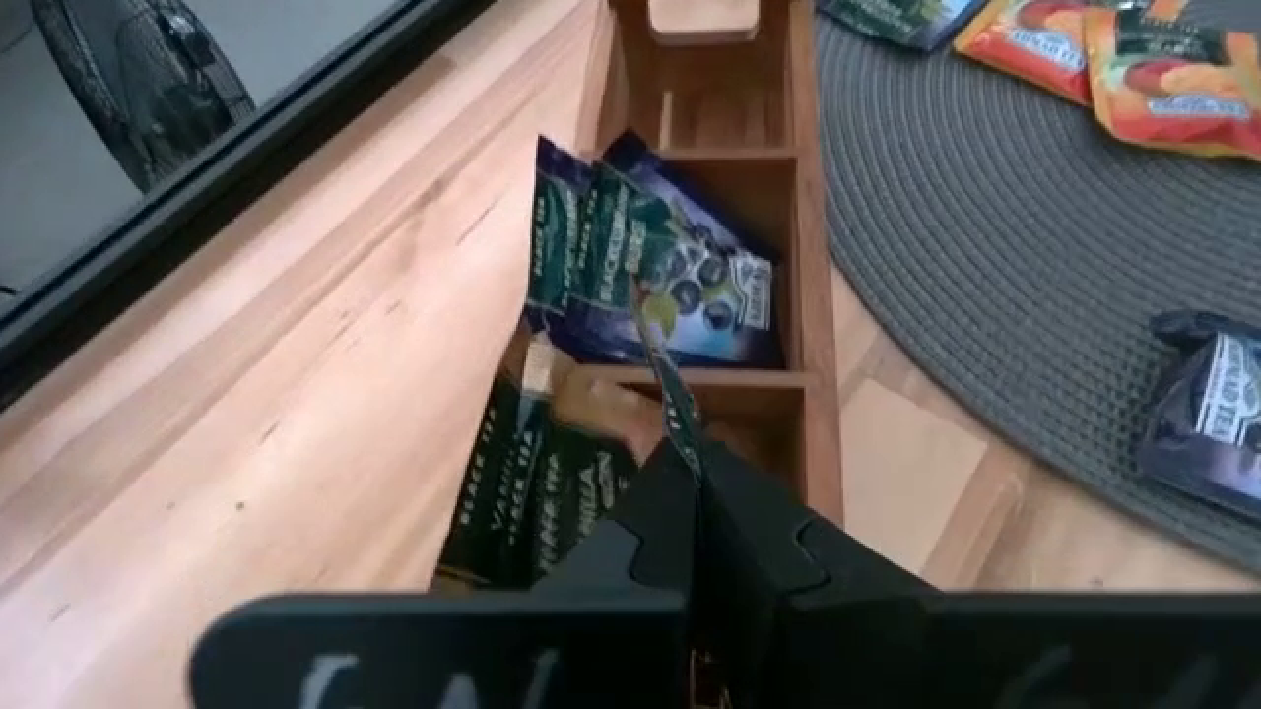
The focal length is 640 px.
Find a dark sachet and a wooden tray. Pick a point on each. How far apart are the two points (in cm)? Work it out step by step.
Dark sachet: pixel (1202, 440), depth: about 17.9 cm
Wooden tray: pixel (702, 62), depth: about 25.3 cm
Difference in the image plane: about 19.5 cm
Depth difference = 25.3 - 17.9 = 7.4 cm
Distance = sqrt(difference in the image plane^2 + depth difference^2) = sqrt(19.5^2 + 7.4^2) = 20.9 cm
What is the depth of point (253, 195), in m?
0.275
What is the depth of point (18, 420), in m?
0.235
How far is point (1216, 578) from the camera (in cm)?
17.3
